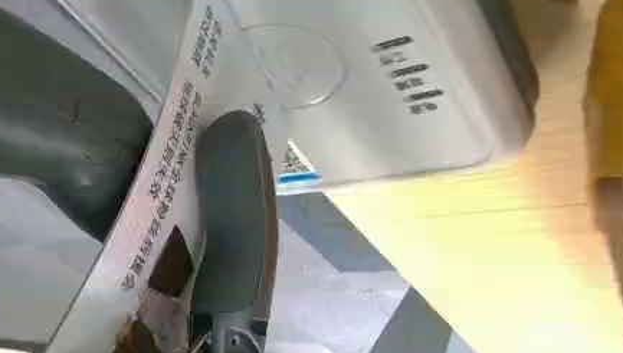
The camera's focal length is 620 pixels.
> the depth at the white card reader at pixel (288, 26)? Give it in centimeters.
About 13.7 cm
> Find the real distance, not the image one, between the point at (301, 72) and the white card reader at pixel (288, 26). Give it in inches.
About 0.5 in
